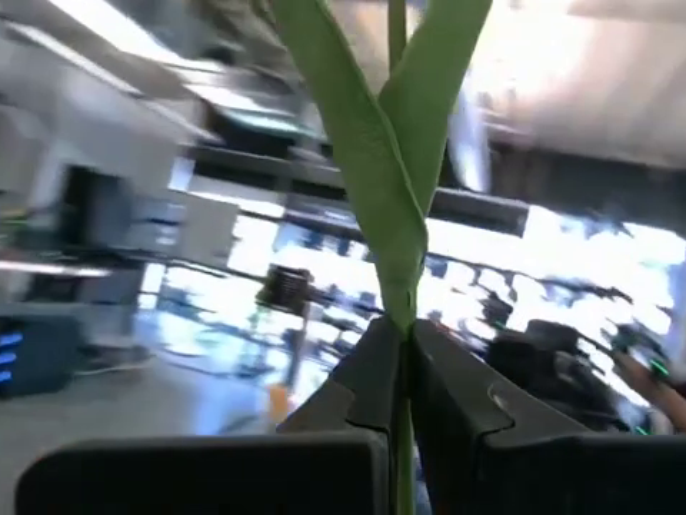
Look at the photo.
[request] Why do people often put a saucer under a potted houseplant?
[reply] It catches the extra water that drains out of the pot.
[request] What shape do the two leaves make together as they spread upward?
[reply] A V shape
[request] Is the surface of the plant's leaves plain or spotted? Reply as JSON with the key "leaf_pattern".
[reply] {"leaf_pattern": "plain"}
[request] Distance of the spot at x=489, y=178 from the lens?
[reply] 4.83 m
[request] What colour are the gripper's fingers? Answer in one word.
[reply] Black
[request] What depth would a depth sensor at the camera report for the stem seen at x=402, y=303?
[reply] 0.10 m
